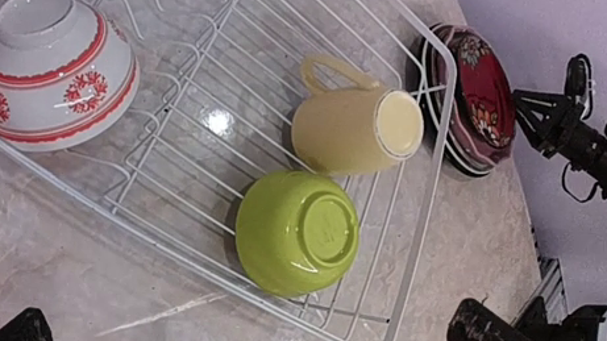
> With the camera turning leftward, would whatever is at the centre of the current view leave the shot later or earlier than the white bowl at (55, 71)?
earlier
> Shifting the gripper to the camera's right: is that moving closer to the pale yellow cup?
yes
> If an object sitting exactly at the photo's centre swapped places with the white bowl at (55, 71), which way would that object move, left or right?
left
